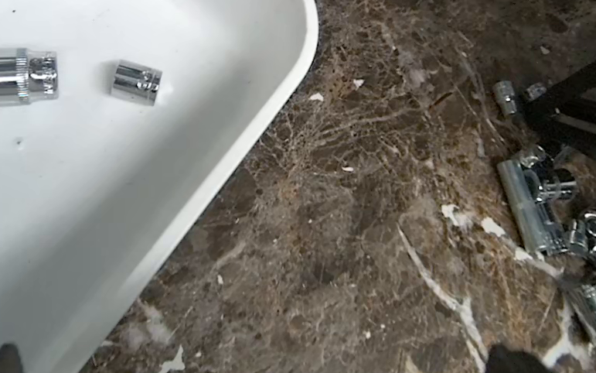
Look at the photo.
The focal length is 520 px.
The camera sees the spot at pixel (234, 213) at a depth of 24.6 centimeters.
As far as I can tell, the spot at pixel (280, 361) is 23.4 centimeters from the camera.
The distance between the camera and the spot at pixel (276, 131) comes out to 26.6 centimeters.
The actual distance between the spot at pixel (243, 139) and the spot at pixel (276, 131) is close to 8.2 centimeters.
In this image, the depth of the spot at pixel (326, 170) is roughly 26.9 centimeters.
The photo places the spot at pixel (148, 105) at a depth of 24.2 centimeters.
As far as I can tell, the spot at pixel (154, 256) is 16.3 centimeters from the camera.
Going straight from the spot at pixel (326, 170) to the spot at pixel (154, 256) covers 12.4 centimeters.
